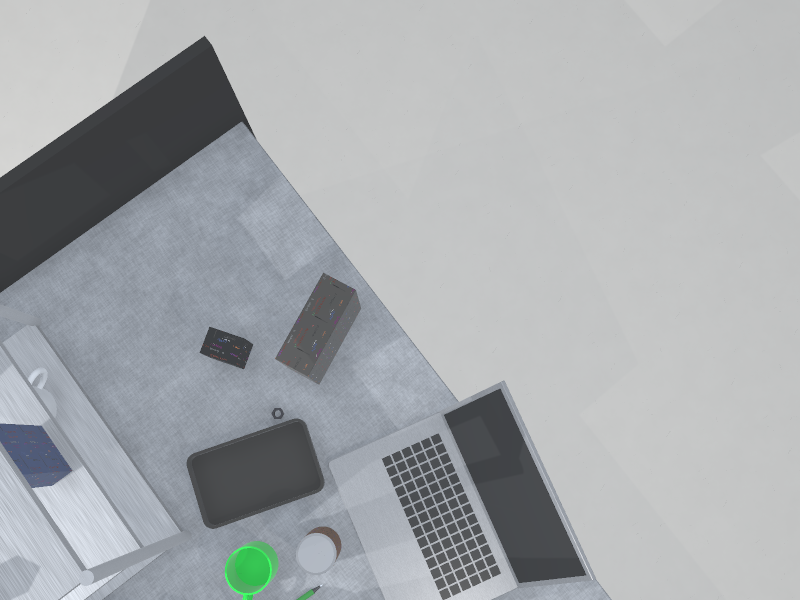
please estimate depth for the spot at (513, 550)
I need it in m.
approx. 1.44 m
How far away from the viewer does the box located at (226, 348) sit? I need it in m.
approx. 1.45 m
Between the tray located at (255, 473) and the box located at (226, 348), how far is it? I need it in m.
approx. 0.23 m
